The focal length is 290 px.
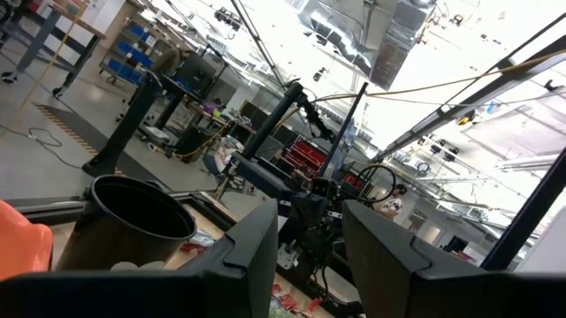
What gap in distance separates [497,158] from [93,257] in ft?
16.979

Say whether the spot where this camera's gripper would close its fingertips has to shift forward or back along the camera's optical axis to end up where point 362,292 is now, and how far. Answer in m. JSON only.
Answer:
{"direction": "back", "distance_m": 0.023}

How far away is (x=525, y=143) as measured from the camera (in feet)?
11.931

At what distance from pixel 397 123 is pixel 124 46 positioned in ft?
15.669

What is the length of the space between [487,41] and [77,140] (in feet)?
13.516

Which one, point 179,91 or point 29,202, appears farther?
point 179,91

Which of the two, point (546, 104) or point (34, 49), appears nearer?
point (546, 104)

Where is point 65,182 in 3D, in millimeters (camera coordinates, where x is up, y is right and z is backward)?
(-153, -1645, -2114)

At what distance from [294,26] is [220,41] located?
1348mm

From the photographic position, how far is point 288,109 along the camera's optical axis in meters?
1.249

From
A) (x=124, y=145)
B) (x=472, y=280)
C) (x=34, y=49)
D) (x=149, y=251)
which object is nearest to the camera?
(x=472, y=280)

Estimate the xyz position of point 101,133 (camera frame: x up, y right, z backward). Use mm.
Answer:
(341, -2241, -3456)

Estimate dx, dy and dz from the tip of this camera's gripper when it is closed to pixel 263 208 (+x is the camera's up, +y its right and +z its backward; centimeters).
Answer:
(0.3, -1.8, 1.3)

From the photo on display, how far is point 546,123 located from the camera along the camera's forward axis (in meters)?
3.168

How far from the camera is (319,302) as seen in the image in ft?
2.389

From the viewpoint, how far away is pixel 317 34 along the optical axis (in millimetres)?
4058

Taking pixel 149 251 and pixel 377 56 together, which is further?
pixel 377 56

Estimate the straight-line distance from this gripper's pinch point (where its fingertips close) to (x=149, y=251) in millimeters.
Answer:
294

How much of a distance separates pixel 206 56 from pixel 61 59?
2.050 m

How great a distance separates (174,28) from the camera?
16.190ft

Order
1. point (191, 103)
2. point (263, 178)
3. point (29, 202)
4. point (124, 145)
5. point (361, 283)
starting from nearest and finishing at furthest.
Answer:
point (361, 283) → point (263, 178) → point (29, 202) → point (124, 145) → point (191, 103)

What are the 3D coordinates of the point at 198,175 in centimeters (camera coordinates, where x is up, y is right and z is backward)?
(-20.8, -134.1, -441.9)

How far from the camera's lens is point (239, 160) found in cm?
119.9

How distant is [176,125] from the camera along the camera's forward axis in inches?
200.73

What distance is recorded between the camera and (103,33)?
3.620m

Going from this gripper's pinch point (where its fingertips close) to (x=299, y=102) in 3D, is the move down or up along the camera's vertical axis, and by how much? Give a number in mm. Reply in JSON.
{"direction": "up", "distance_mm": 280}

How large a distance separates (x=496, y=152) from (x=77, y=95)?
245.59 inches
